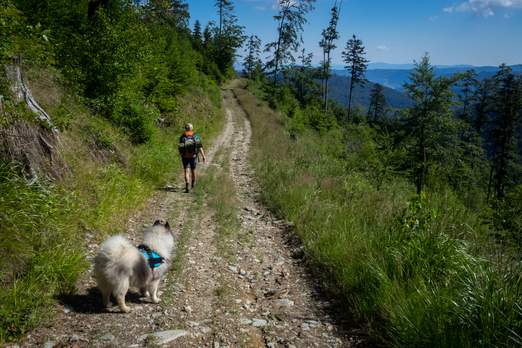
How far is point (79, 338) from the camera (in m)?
2.793
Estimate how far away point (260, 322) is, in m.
3.471
